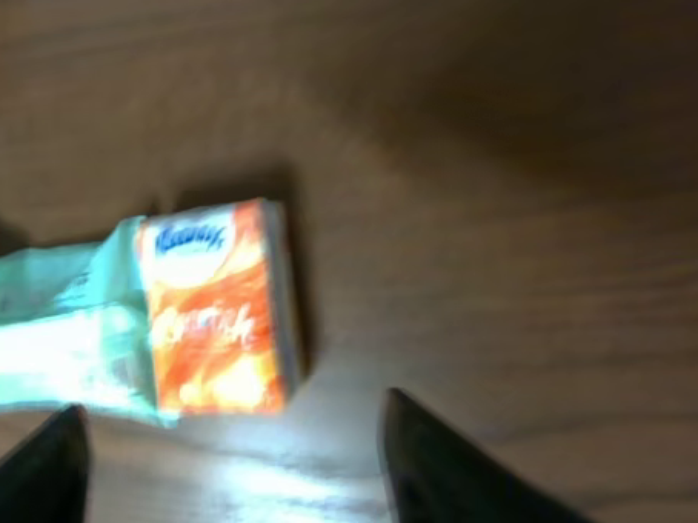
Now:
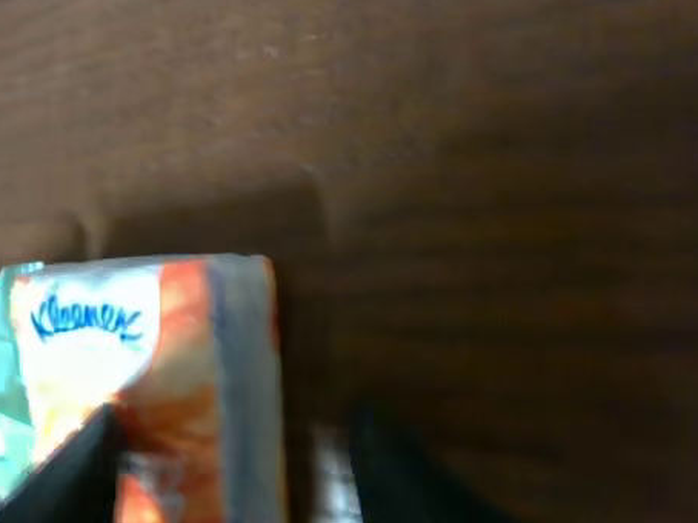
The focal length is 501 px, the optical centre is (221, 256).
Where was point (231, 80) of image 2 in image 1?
[249, 105]
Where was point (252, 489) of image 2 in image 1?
[285, 312]
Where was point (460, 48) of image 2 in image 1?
[369, 89]
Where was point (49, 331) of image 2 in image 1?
[168, 246]
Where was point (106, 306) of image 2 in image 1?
[206, 226]
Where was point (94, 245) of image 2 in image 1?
[167, 207]
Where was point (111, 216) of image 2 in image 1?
[177, 188]
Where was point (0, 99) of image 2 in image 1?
[87, 118]
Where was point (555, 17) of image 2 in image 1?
[409, 76]
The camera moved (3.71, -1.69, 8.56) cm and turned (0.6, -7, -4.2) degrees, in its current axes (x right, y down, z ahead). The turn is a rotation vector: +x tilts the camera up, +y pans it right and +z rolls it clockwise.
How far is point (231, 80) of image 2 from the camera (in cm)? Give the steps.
Match in image 1: (249, 105)
Lens distortion: small
Corrected for the turn = (249, 105) rotated by (-0.6, 7, 4.2) degrees = (322, 113)
Parallax in x = 322 - 231 = 91 px
Pixels from centre = 322 - 221 = 101 px
Depth = (focal length * move right - pixels from centre * move ahead) / parallax = (501 * 3.71 - 101 * 8.56) / 91 = (1858.71 - 864.56) / 91 = 994.15 / 91 = 10.9 cm
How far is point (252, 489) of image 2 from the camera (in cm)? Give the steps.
Match in image 1: (285, 312)
Lens distortion: small
Corrected for the turn = (285, 312) rotated by (-0.6, 7, 4.2) degrees = (344, 326)
Parallax in y = 326 - 489 = -163 px
Pixels from centre = 326 - 256 = 70 px
Depth = (focal length * move down - pixels from centre * move ahead) / parallax = (501 * (-1.69) - 70 * 8.56) / (-163) = (-846.69 - 599.2) / (-163) = -1445.89 / (-163) = 8.9 cm
